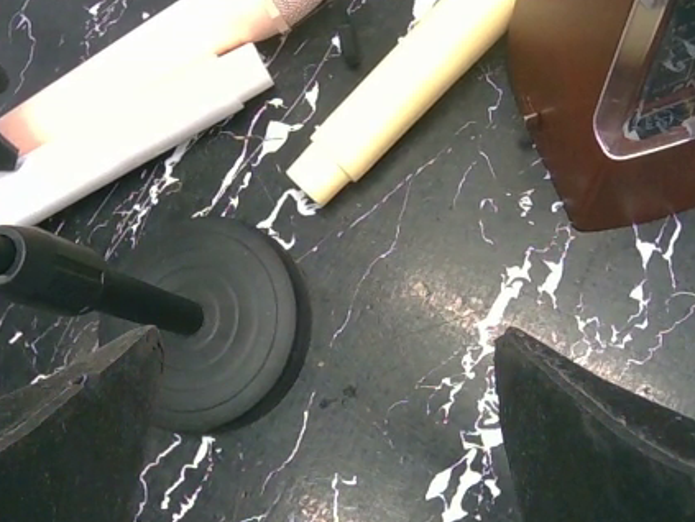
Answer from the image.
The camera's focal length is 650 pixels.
From where this photo was taken, how far away is pixel (676,427)?

approx. 9.0 cm

Please report the distance between the lens and pixel (442,73).

approx. 30.2 cm

Quick one: depth of pixel (55,384)?

approx. 10.4 cm

Where along the depth axis is pixel (612,194), counting from the camera?

approx. 26.6 cm

Pixel (84,187) — depth?

approx. 33.6 cm

